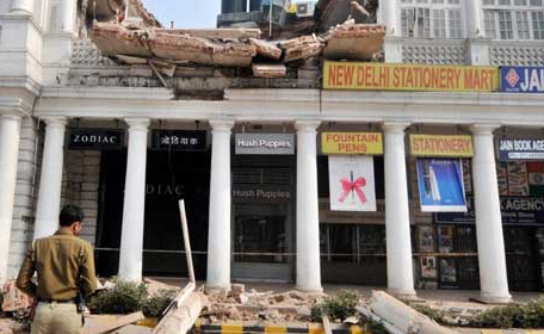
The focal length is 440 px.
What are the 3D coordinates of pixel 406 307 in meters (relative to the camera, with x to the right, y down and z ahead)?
(2.39, 2.52, 8.09)

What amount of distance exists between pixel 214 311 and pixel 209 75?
7447 millimetres

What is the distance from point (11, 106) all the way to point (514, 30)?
15998 millimetres

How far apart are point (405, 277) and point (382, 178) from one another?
4444 mm

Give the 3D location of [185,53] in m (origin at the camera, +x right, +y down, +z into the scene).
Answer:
(-2.59, -3.40, 12.84)

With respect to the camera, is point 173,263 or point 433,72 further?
point 173,263

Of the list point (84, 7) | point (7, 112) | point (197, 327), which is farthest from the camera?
point (84, 7)

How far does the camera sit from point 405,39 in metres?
14.2

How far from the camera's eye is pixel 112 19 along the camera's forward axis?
17810 millimetres

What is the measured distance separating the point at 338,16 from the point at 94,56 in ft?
36.3

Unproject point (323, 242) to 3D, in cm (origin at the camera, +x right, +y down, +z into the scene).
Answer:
(191, 284, 1661)

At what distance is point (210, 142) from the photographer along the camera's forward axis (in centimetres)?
1558

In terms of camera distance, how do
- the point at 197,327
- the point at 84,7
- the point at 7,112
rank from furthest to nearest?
1. the point at 84,7
2. the point at 7,112
3. the point at 197,327

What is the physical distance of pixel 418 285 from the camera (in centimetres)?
1603

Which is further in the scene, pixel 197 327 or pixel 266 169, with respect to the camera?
pixel 266 169

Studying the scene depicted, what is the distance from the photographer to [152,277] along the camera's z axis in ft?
51.8

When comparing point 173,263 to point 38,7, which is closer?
point 38,7

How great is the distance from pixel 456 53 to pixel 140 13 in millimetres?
14113

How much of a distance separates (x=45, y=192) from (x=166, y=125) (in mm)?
4321

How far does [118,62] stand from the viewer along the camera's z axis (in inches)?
530

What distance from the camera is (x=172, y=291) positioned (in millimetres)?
9930

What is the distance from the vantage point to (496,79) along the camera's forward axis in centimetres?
1349

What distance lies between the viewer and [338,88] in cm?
1316
